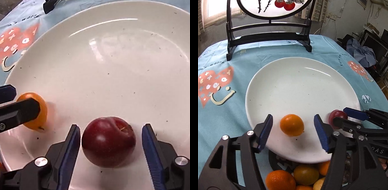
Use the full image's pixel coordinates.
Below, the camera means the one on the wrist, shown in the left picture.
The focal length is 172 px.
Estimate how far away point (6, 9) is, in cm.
123.8
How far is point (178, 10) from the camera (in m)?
0.183
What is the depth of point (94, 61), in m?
0.213
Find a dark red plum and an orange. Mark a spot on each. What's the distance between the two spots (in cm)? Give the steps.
Dark red plum: at (109, 142), depth: about 10.8 cm
Orange: at (42, 118), depth: about 16.0 cm
Difference across the image: about 6.8 cm
Depth difference = 16.0 - 10.8 = 5.2 cm
Straight-line distance = sqrt(difference across the image^2 + depth difference^2) = sqrt(6.8^2 + 5.2^2) = 8.6 cm
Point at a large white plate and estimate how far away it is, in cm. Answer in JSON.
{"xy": [128, 59], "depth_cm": 19.8}
